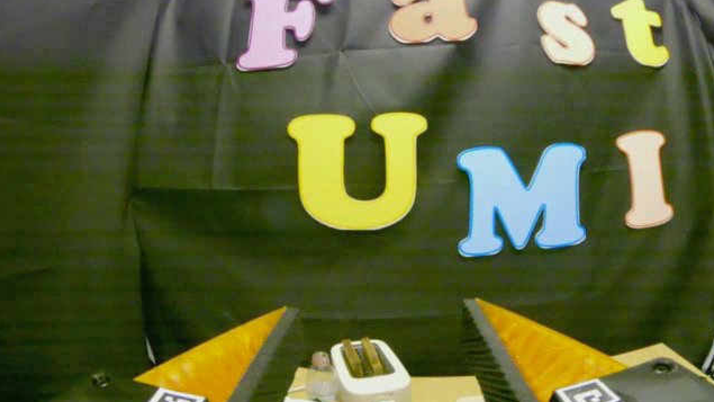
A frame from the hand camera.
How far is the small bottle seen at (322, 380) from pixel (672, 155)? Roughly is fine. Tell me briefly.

Approximately 1.15 m.

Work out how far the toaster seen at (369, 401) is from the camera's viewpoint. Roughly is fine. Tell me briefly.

0.59 m.

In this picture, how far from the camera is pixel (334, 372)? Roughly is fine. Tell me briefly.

Around 0.67 m.

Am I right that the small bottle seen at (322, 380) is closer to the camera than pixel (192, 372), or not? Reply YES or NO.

NO

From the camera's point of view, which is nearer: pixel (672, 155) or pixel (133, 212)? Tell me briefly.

That's pixel (672, 155).

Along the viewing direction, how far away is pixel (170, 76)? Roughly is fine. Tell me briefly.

Pixel (170, 76) sits about 1.00 m away.

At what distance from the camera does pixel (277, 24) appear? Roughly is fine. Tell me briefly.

That's 0.97 m.

